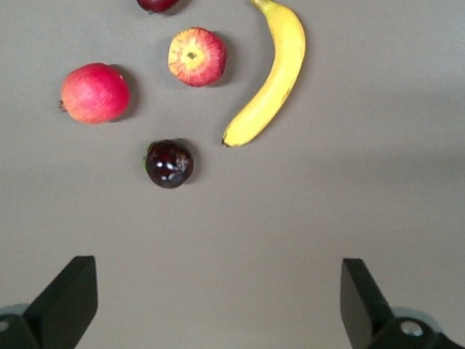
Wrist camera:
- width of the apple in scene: 66 mm
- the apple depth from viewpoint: 474 mm
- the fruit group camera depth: 503 mm
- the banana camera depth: 493 mm
